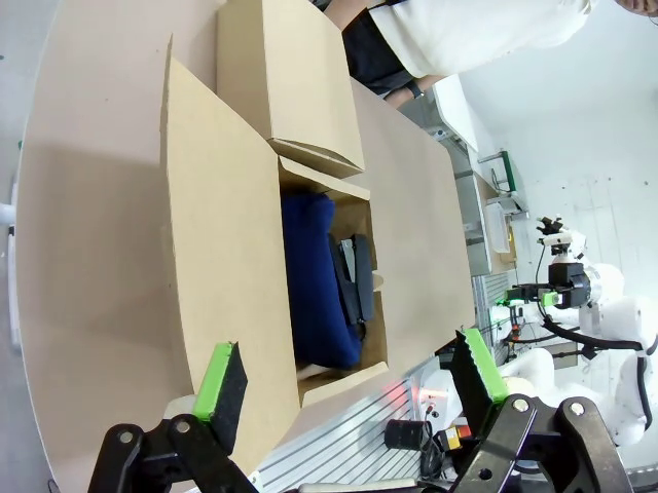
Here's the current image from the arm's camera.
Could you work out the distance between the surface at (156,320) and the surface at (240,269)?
Approximately 13.7 centimeters

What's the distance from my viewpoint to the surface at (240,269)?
Approximately 23.8 centimeters

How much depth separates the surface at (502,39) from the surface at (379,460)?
Approximately 12.9 centimeters

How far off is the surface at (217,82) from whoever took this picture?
Approximately 39.8 centimeters

